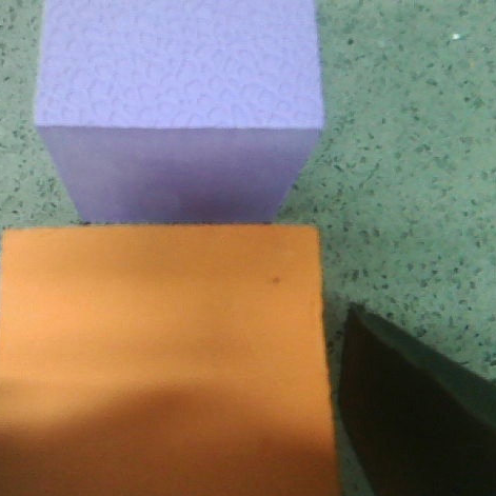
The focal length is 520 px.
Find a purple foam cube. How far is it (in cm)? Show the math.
Location: (178, 104)
Edge pixels: (35, 111), (323, 111)
Apparent size = 323 - 35 = 288 px
Actual size ≈ 5.9 cm
Distance from the camera = focal length × actual size / apparent size = 520 × 5.9 / 288 = 10.7 cm
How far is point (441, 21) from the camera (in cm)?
18.8
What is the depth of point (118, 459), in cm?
8.4
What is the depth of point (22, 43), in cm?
18.3
